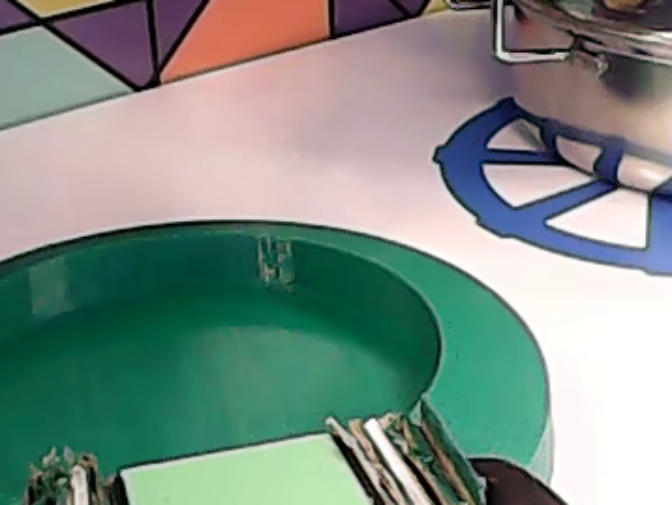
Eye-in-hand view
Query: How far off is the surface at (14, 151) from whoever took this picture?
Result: approximately 0.317 m
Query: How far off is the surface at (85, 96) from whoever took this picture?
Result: approximately 0.346 m
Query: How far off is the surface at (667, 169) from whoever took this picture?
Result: approximately 0.287 m
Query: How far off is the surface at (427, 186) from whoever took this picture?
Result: approximately 0.296 m
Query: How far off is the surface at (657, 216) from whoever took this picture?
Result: approximately 0.282 m
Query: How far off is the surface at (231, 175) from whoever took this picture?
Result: approximately 0.302 m
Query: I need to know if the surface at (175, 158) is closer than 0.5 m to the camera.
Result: yep
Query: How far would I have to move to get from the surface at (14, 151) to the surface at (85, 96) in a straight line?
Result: approximately 0.037 m
